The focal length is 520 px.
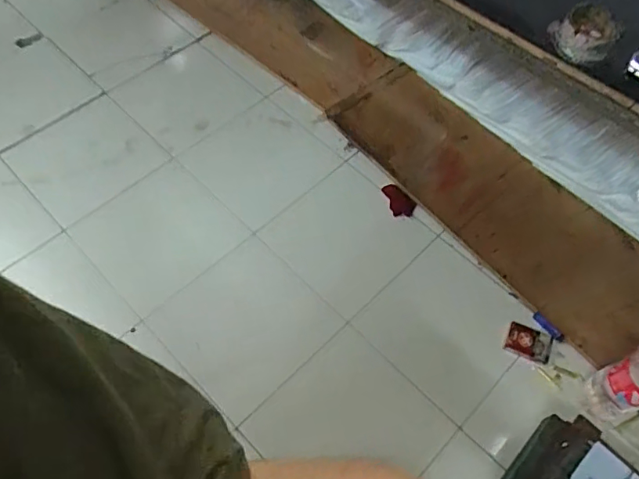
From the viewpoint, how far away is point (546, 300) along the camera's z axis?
1131 mm

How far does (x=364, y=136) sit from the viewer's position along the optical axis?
4.419 feet

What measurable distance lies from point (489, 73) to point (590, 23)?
19.98 inches

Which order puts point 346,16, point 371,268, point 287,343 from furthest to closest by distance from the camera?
point 346,16
point 371,268
point 287,343

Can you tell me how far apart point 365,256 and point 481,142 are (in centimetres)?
45.2

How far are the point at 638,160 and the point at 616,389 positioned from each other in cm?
59.0

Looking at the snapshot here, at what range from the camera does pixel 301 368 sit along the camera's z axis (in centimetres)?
102.6

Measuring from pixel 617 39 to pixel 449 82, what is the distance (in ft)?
1.962

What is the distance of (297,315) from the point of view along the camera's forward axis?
1.079 metres

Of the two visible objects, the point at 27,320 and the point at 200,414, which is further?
the point at 200,414

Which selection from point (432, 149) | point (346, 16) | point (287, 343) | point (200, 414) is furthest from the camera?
point (346, 16)

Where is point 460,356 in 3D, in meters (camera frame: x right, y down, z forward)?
(0.288, 0.238, 1.053)

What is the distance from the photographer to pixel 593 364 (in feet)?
3.411

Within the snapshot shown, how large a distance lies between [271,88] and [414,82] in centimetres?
40.0

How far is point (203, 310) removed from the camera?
104.3 centimetres

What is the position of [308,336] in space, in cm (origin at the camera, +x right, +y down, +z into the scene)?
(-2.2, 19.5, 106.0)

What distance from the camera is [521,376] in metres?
1.039

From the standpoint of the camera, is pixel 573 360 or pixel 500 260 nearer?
pixel 573 360

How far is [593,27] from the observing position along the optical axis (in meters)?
0.853

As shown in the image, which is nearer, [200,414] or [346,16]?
[200,414]

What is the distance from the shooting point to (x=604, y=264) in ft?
3.786

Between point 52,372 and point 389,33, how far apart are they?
4.855 ft

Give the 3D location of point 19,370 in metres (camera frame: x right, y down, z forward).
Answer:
(-0.112, 0.049, 0.203)
